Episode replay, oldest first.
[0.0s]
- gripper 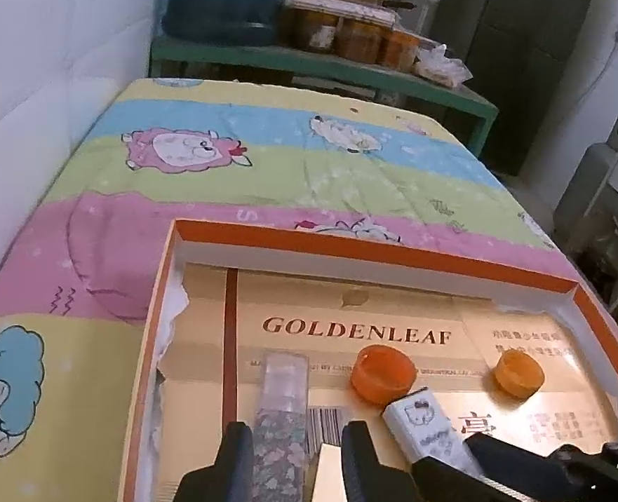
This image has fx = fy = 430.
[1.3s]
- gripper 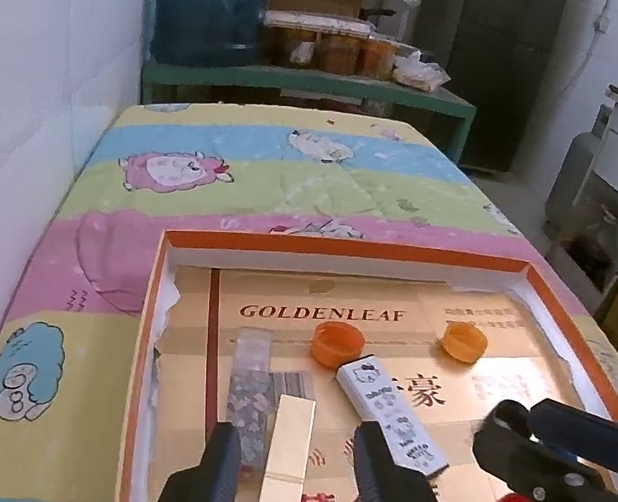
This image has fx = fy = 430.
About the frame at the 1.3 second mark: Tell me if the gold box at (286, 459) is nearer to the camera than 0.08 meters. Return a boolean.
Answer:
False
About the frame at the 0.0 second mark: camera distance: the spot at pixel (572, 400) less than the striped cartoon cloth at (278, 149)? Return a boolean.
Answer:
True
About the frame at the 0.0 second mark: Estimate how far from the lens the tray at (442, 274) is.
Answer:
0.275 meters.
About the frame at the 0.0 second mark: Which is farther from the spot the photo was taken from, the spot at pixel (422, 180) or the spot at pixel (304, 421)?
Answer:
The spot at pixel (422, 180).
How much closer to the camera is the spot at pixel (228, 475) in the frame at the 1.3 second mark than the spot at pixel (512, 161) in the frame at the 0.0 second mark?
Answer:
2.065 meters.
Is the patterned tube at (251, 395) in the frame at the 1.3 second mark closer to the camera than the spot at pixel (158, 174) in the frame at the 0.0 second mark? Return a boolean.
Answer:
True
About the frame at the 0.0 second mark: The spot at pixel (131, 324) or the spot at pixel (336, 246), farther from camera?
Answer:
The spot at pixel (336, 246).
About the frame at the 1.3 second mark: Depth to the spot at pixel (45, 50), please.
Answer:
0.305 meters.
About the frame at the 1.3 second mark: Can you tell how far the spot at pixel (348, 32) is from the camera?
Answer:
0.951 meters.
